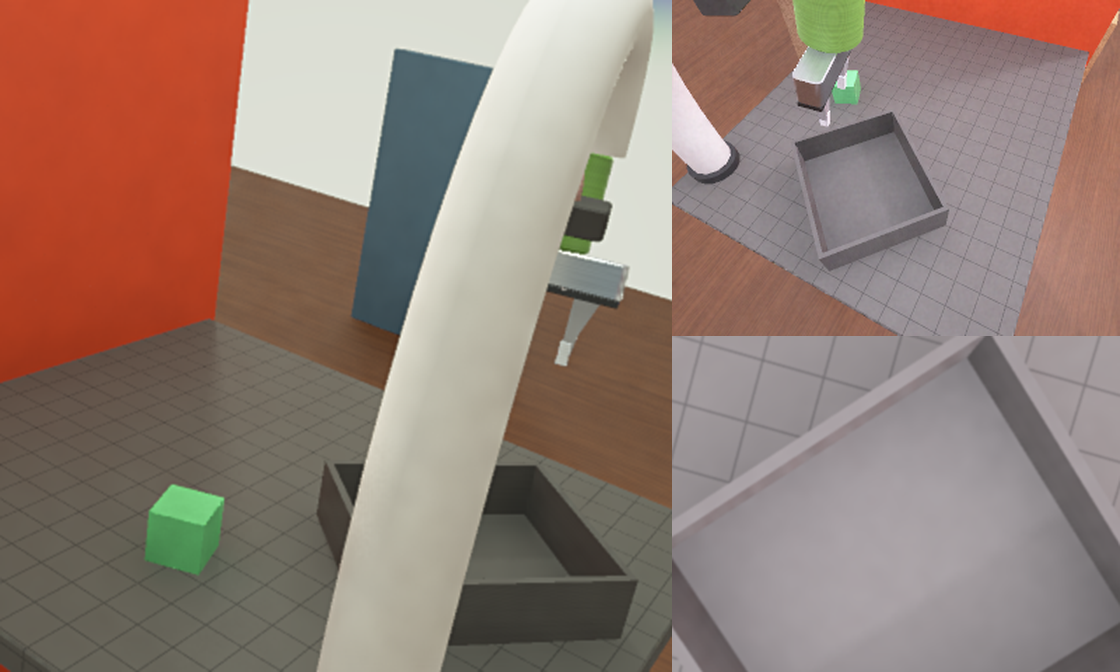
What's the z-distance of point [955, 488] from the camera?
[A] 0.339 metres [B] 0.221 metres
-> A
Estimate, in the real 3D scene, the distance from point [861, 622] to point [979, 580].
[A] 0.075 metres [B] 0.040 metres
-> A
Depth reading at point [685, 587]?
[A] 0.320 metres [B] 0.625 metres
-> A
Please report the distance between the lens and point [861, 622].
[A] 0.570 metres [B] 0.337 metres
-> B
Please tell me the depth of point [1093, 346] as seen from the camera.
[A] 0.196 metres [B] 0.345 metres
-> B
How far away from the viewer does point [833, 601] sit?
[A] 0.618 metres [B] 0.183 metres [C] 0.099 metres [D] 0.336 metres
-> D
